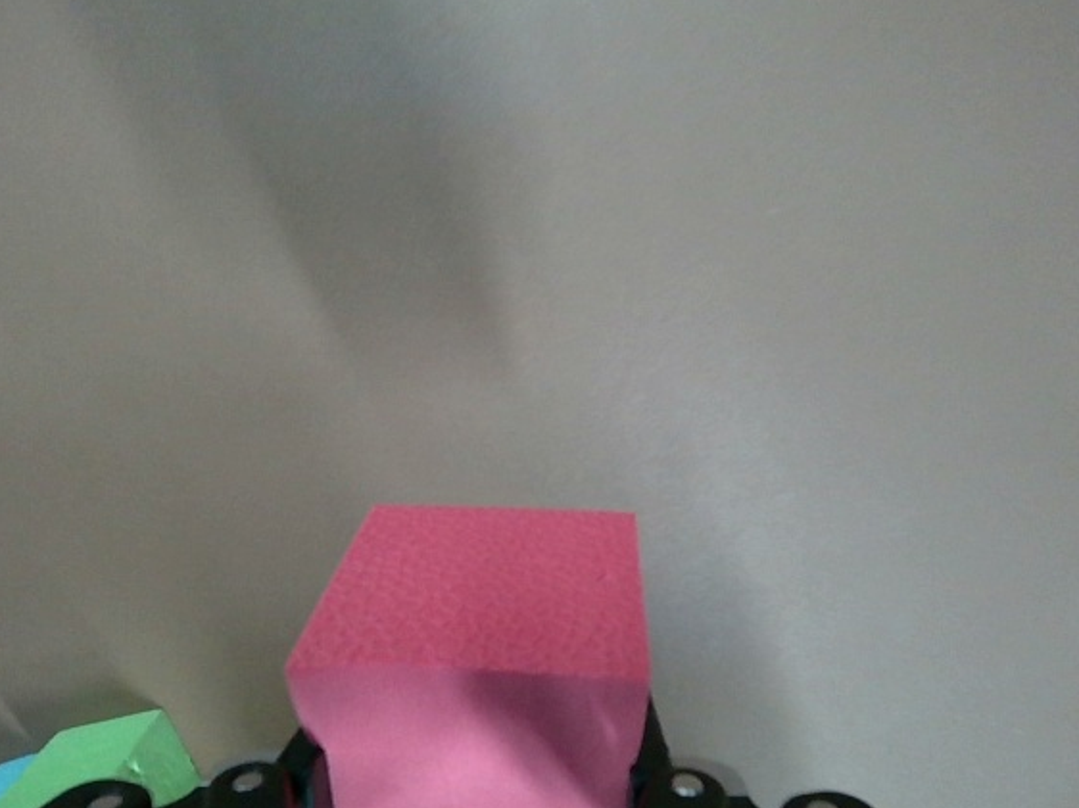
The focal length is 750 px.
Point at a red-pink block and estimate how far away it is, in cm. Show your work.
Pixel: (467, 670)
Opposite edges: (296, 709), (646, 709)
Apparent size = 646 - 296 = 350 px
Real size: about 5.7 cm
Depth = focal length * real size / apparent size = 750 * 5.7 / 350 = 12.2 cm
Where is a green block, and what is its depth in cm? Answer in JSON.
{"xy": [139, 749], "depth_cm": 35.7}
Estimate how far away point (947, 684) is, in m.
0.368
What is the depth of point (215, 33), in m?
0.275
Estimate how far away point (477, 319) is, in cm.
31.0
